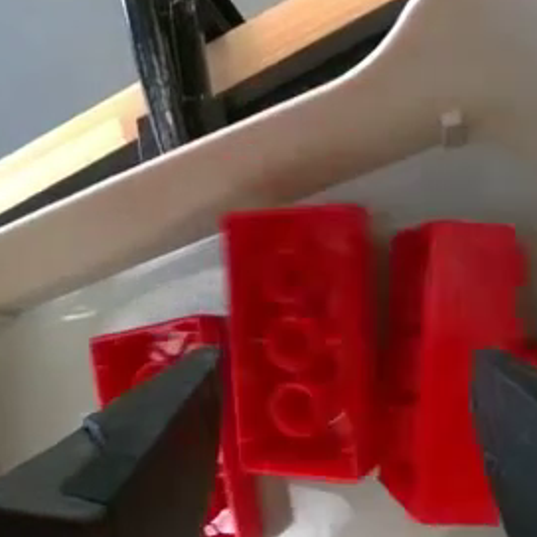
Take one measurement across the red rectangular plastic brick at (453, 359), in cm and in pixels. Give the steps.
Real size ~ 6.6 cm
Edge pixels: (447, 522), (459, 222)
Size in the image = sqrt((459 - 447)**2 + (522 - 222)**2) = 300 px
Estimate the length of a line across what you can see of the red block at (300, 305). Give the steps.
Real size ~ 6.5 cm
Edge pixels: (293, 207), (314, 477)
Size in the image = sqrt((314 - 293)**2 + (477 - 207)**2) = 271 px
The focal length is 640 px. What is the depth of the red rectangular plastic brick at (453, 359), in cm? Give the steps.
Distance from the camera = focal length * real size / size in the image = 640 * 6.6 / 300 = 14.1 cm
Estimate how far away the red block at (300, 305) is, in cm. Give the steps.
Distance from the camera = focal length * real size / size in the image = 640 * 6.5 / 271 = 15.4 cm
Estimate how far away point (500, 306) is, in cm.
14.6
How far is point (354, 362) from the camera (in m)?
0.152
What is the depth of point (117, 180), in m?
0.138
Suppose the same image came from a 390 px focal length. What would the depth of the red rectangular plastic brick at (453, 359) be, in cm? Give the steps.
Distance from the camera = focal length * real size / size in the image = 390 * 6.6 / 300 = 8.6 cm
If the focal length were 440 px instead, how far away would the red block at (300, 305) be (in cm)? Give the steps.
Distance from the camera = focal length * real size / size in the image = 440 * 6.5 / 271 = 10.6 cm
